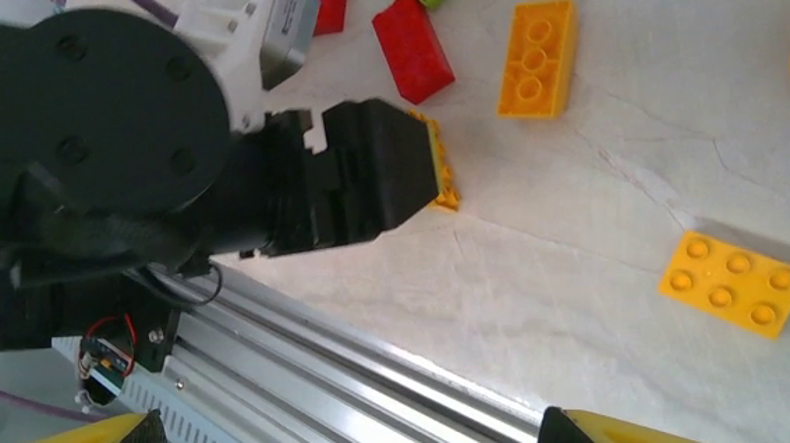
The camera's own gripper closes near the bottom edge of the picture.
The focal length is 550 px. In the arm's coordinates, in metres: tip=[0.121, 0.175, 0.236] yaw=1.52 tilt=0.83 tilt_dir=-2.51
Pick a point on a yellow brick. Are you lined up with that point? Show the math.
Yellow brick: at (740, 286)
Spot straight below the gripper: (604, 355)
Offset right in the image ≈ 0.060 m
Offset up in the image ≈ 0.032 m
Image right, in the arm's axes = (cos(yaw), sin(yaw)) = (cos(1.52), sin(1.52)) = (0.051, 0.999)
Image up, in the arm's axes = (-sin(yaw), cos(yaw)) = (-0.999, 0.051)
Move = offset right × image right + offset up × image up = 0.060 × (0.051, 0.999) + 0.032 × (-0.999, 0.051) = (-0.029, 0.062) m
New position = tip + move = (0.121, 0.175) + (-0.029, 0.062) = (0.092, 0.237) m
Length of the move = √((-0.029)² + 0.062²) = 0.068 m
Lined up (within 0.02 m)? 0.068 ≥ 0.02, so no
